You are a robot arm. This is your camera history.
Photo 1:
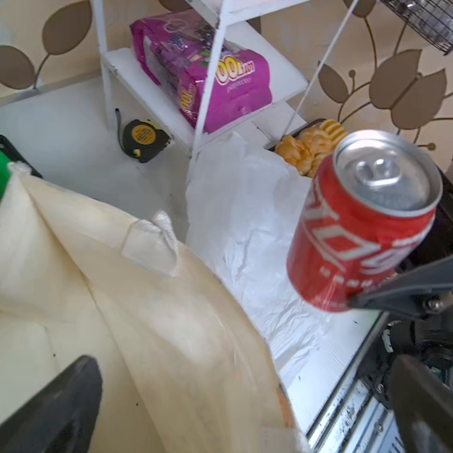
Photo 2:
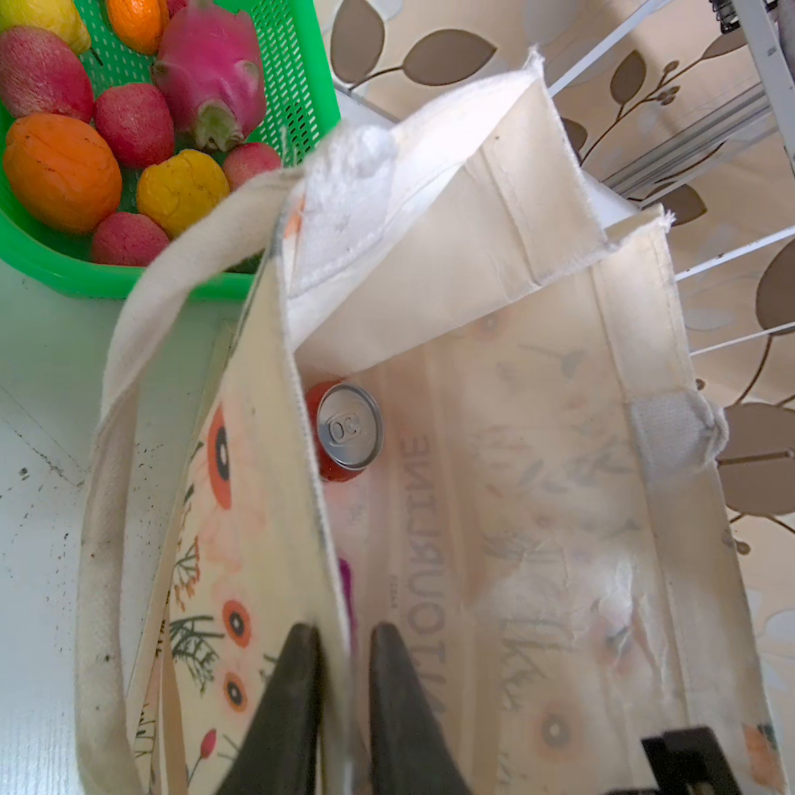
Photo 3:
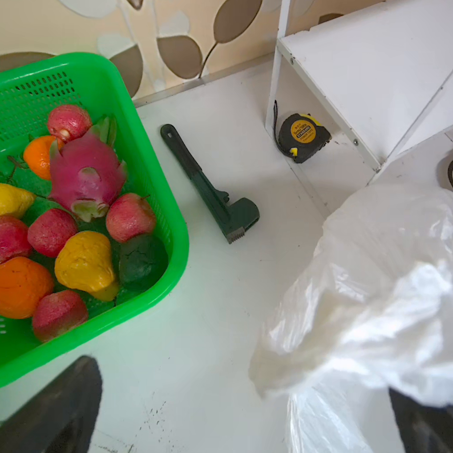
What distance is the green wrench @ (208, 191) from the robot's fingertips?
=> 36.3 cm
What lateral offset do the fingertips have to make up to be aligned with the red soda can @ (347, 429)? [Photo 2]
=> 0.4 cm right
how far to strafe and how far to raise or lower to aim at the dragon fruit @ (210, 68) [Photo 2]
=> 9.5 cm left; 14.4 cm up
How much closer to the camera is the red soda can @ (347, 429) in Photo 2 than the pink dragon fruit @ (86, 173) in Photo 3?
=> 7.4 cm
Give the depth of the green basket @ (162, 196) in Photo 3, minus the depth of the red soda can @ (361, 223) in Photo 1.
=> 20.1 cm
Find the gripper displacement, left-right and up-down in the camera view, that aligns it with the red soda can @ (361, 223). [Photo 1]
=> 5.8 cm right; 1.5 cm up
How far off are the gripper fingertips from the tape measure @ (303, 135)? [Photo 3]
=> 41.7 cm
